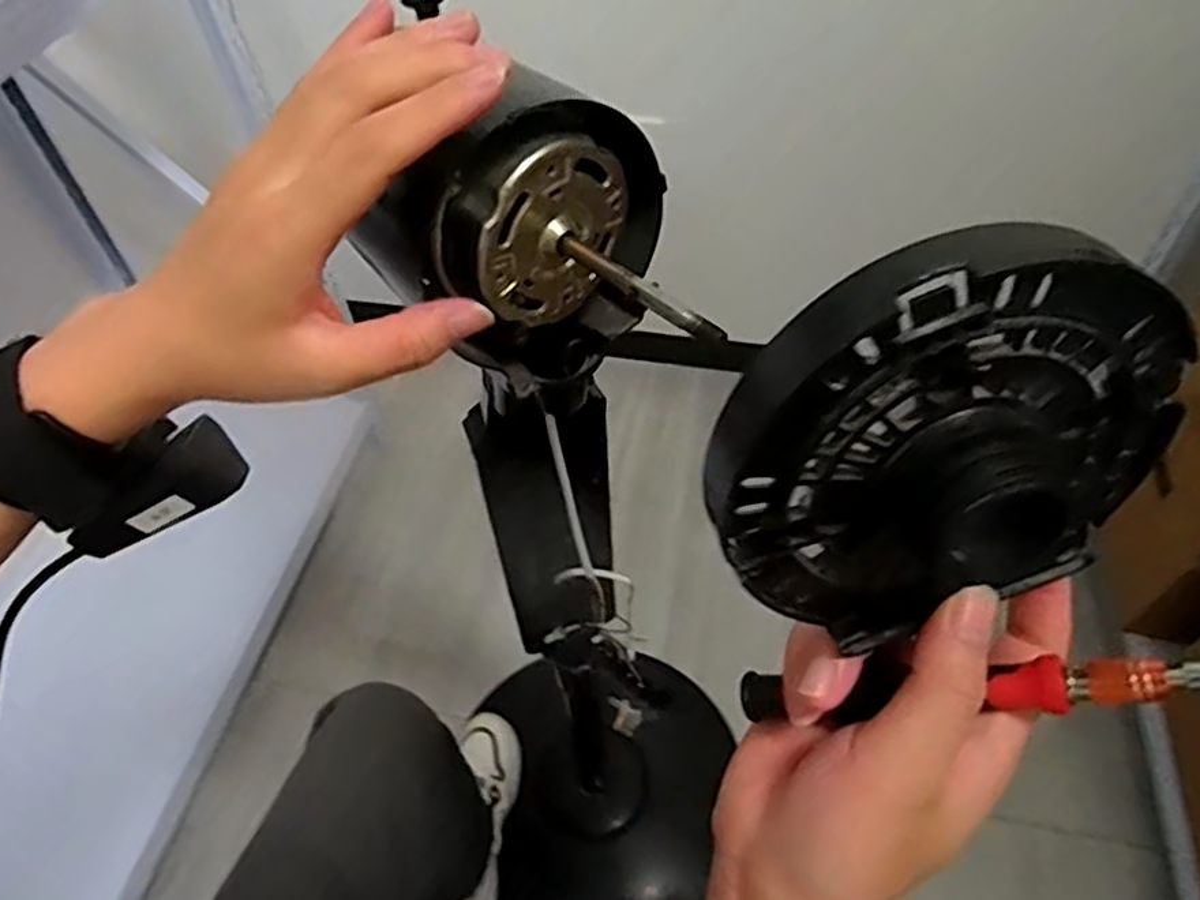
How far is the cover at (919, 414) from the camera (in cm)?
19.8
